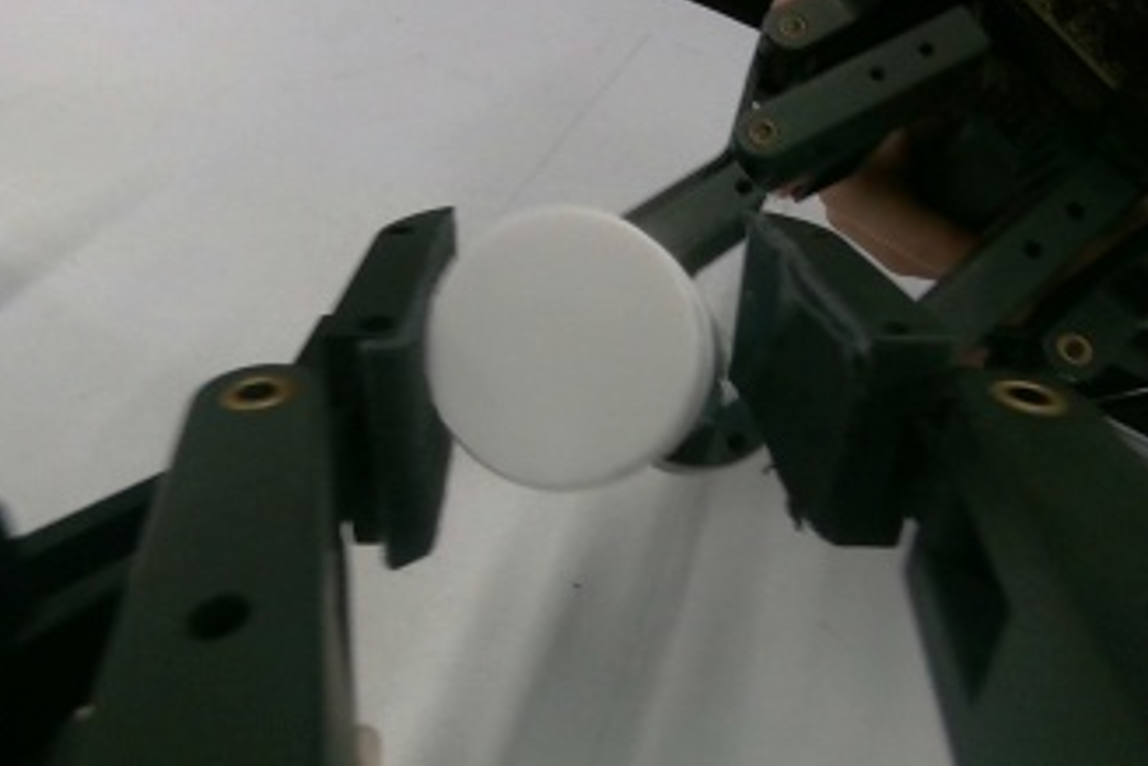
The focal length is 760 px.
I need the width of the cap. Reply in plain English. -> Roughly 34mm.
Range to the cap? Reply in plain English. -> Looks like 89mm.
